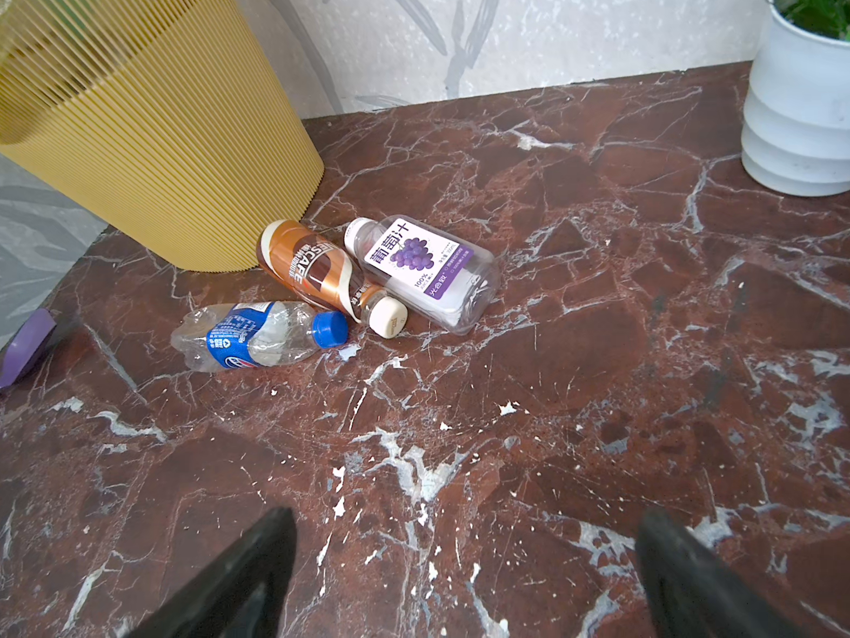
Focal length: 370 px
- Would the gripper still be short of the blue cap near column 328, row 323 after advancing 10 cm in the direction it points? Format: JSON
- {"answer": true}
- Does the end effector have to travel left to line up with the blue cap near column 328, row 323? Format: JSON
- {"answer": true}
